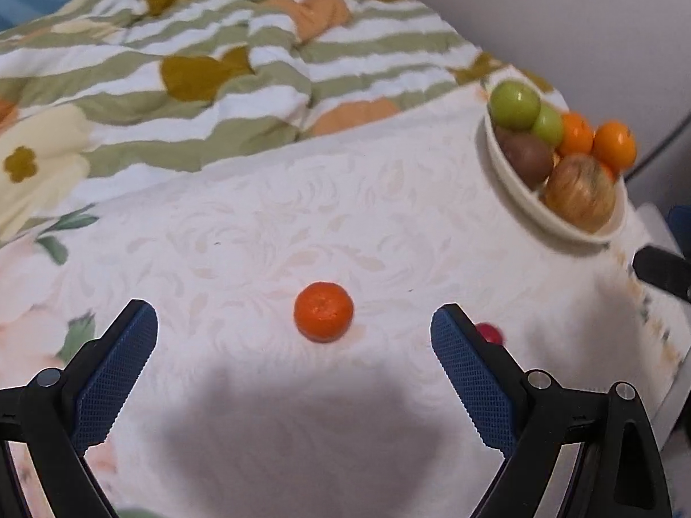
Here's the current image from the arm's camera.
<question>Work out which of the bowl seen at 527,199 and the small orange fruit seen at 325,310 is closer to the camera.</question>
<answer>The nearer one is the small orange fruit.</answer>
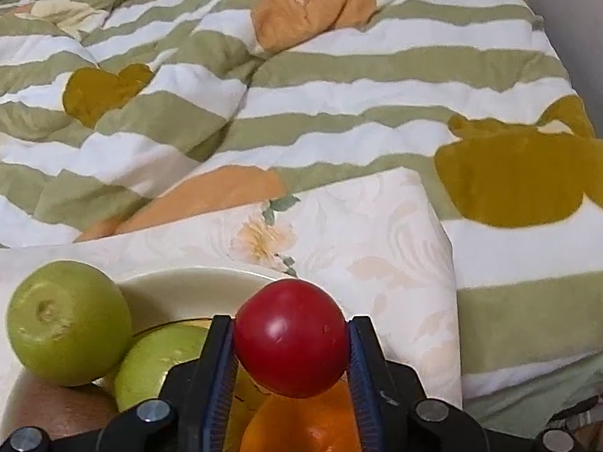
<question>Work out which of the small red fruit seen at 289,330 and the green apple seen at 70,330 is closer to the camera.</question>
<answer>The nearer one is the small red fruit.</answer>
